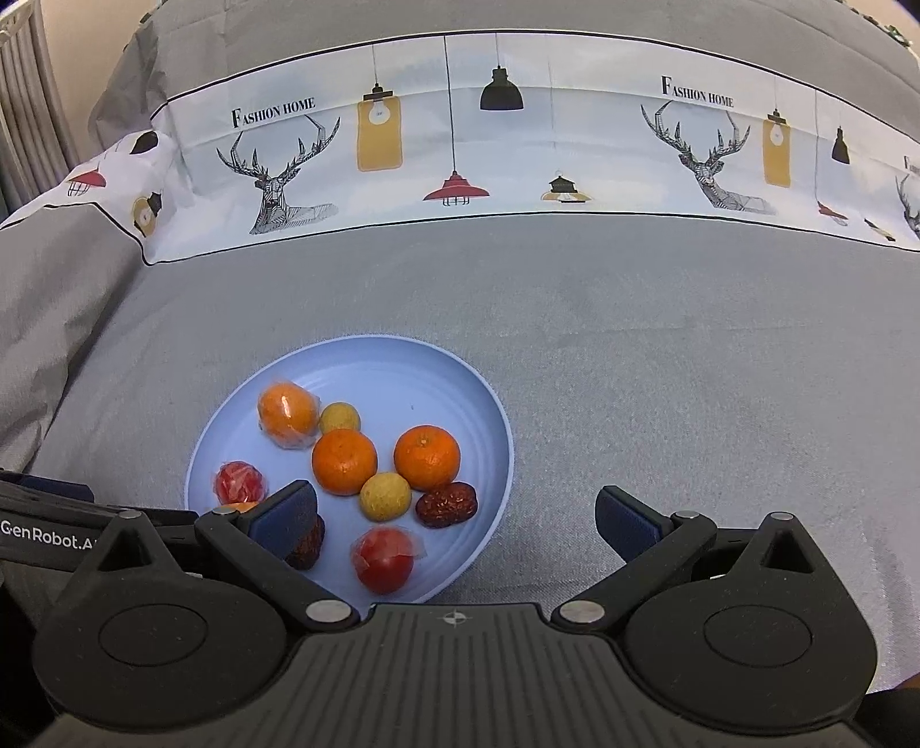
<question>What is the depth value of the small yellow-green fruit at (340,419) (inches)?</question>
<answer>10.2 in</answer>
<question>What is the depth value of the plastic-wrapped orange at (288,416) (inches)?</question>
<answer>10.0 in</answer>
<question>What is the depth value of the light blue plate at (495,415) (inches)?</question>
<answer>9.9 in</answer>
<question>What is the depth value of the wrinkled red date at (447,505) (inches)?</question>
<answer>8.6 in</answer>
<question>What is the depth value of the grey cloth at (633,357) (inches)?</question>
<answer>11.8 in</answer>
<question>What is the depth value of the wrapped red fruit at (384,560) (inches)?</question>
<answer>7.7 in</answer>
